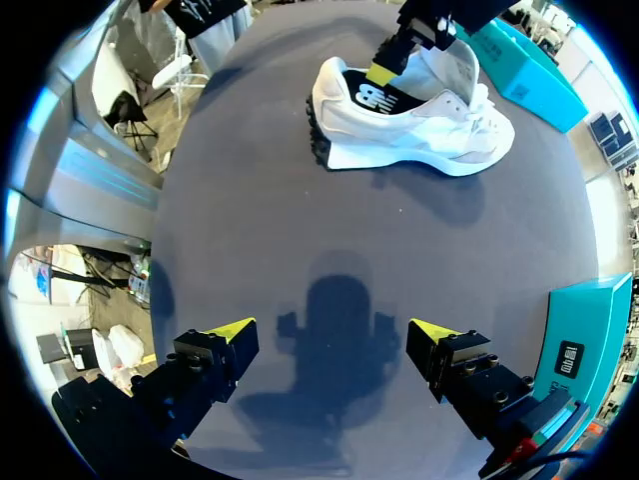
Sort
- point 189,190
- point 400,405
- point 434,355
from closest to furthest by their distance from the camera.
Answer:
point 434,355
point 400,405
point 189,190

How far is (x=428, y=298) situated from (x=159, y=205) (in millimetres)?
409

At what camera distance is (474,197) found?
0.227 m

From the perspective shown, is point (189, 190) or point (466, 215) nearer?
point (466, 215)

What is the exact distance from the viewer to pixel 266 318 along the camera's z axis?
219mm

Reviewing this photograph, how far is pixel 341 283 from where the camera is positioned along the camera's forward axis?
221 mm

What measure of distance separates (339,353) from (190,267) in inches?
8.56

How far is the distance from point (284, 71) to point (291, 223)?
298 millimetres

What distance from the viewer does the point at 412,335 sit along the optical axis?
9.9cm

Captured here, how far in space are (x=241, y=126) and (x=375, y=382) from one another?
39.2 centimetres

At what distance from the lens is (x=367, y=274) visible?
0.725 feet

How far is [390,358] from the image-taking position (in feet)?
0.677

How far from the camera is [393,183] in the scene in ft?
0.769

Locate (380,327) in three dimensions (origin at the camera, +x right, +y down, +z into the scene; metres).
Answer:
(0.051, 0.088, 0.212)

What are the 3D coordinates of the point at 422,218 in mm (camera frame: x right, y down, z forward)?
(104, -32, 227)

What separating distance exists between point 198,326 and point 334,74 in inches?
12.46

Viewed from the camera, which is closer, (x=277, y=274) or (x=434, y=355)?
(x=434, y=355)

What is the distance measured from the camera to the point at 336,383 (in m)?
0.204

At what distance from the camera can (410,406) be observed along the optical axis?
0.194 m

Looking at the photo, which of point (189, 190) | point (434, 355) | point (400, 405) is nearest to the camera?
point (434, 355)

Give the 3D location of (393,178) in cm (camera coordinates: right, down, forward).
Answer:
(7.2, -8.1, 23.5)

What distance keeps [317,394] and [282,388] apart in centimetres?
4.3
